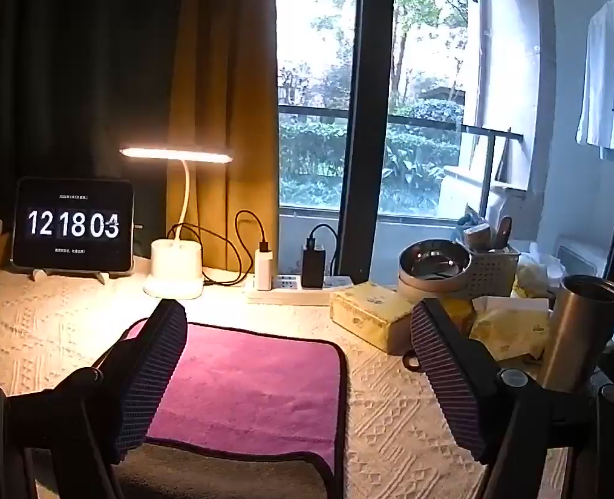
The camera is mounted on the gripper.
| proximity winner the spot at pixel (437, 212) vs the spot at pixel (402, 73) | The spot at pixel (402, 73). |
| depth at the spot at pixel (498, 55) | 2.0 m. |
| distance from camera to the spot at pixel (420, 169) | 2.4 m. |
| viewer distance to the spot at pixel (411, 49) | 2.0 m. |
